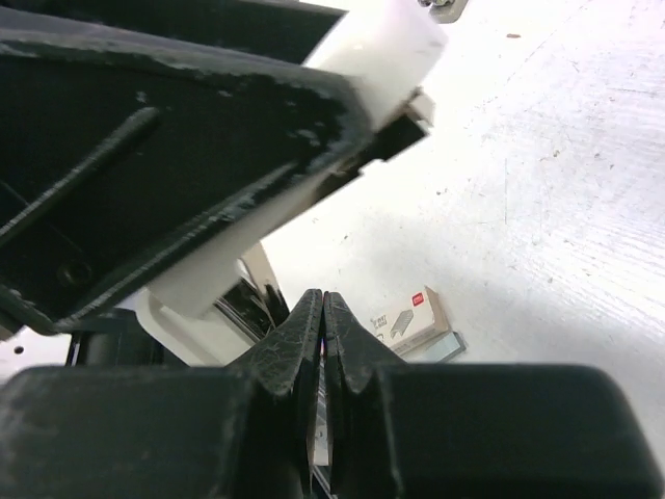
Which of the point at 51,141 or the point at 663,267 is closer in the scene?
the point at 51,141

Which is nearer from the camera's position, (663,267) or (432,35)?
(432,35)

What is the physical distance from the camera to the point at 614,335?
0.210 m

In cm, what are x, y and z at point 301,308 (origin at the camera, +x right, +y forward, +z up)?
(-0.8, 12.1, -1.8)

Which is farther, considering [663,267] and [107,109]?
[663,267]

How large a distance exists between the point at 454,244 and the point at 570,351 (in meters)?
0.103

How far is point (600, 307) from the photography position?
218 mm

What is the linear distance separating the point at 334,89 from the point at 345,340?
5.5 cm

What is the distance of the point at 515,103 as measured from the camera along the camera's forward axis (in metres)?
0.291

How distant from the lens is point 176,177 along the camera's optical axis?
7.7cm

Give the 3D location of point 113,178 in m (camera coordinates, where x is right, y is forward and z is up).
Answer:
(-0.042, 0.079, 0.014)

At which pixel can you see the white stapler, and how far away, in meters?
(379, 47), 0.066 meters

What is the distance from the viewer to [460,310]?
276 mm

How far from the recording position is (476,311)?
268 millimetres

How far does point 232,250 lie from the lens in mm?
99

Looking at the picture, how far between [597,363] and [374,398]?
22.9cm

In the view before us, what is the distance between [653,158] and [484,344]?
14.0 cm

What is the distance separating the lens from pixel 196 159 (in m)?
0.074
